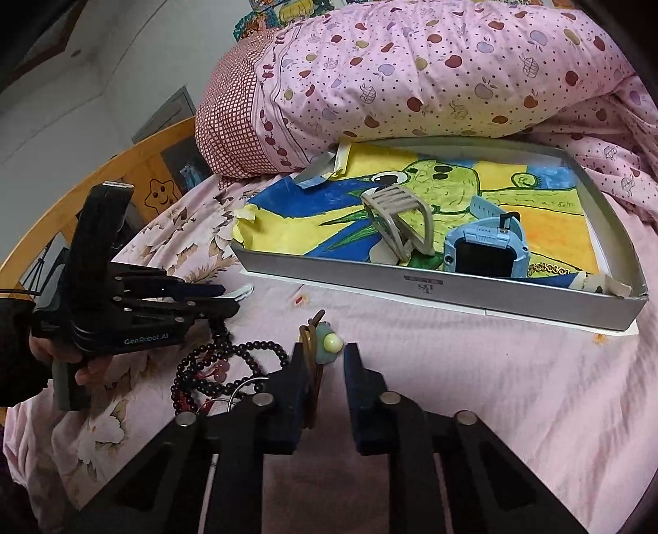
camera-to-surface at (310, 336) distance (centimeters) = 14.0
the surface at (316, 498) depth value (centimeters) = 8.6
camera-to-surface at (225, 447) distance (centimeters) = 5.4
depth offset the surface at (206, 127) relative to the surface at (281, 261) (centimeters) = 18.9
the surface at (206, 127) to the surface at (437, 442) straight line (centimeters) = 55.0
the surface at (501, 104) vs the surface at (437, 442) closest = surface at (437, 442)
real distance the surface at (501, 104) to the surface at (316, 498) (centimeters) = 34.1
